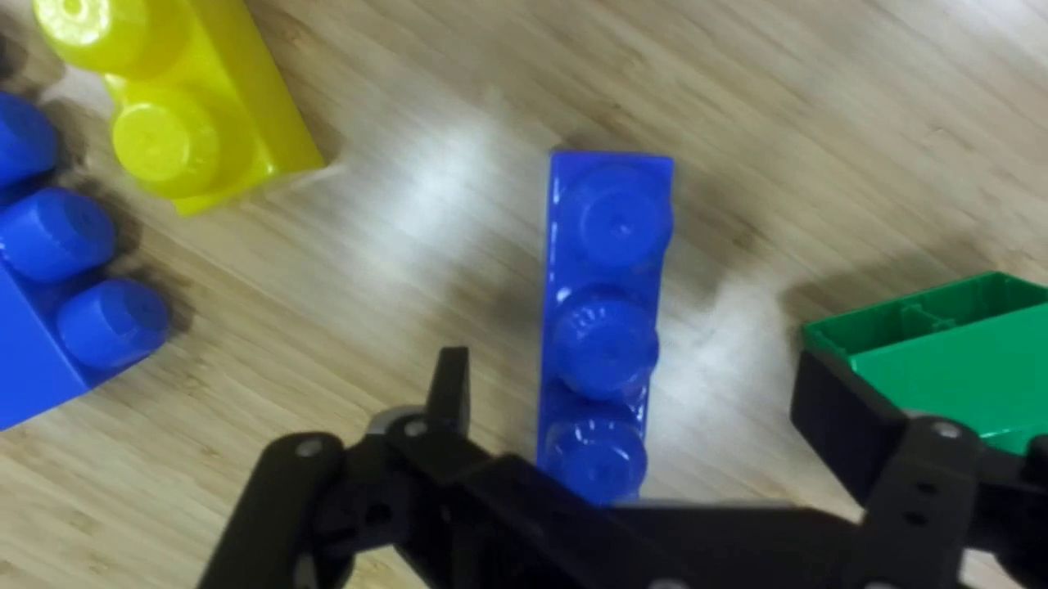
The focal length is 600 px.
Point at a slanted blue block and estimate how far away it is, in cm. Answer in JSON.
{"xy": [609, 230], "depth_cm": 14.0}
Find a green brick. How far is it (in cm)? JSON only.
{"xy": [944, 346], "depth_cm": 17.0}
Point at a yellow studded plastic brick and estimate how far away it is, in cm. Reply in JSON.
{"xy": [209, 128], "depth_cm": 14.4}
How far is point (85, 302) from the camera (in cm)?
18.4
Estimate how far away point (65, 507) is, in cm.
23.3
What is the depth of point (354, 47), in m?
0.185
